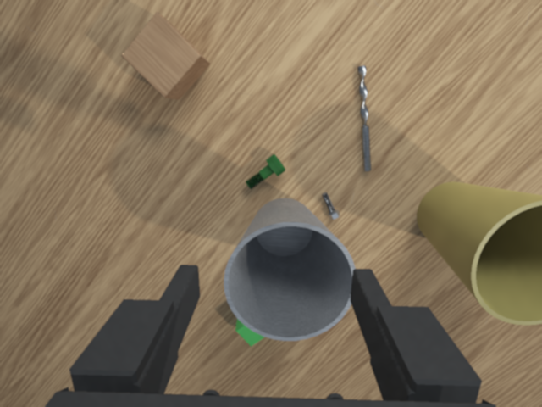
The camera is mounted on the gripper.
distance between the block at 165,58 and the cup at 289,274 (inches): 8
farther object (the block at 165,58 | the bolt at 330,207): bolt
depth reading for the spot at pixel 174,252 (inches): 13
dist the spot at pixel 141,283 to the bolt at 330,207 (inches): 8
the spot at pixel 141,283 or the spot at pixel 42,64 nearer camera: spot at pixel 42,64
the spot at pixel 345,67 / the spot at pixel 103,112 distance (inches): 9
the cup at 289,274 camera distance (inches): 12
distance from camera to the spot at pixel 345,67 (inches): 11
